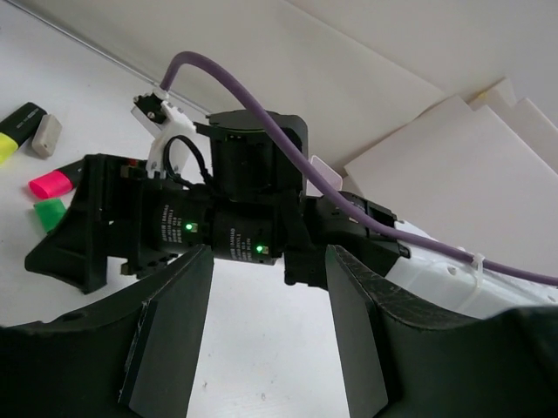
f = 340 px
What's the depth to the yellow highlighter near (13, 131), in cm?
35.3 centimeters.

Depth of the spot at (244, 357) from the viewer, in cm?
44.2 centimeters.

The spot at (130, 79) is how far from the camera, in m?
0.575 meters.

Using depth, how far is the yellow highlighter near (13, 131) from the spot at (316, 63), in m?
0.558 meters.

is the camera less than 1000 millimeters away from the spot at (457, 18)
Yes.

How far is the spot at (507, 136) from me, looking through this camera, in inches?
32.3 inches.

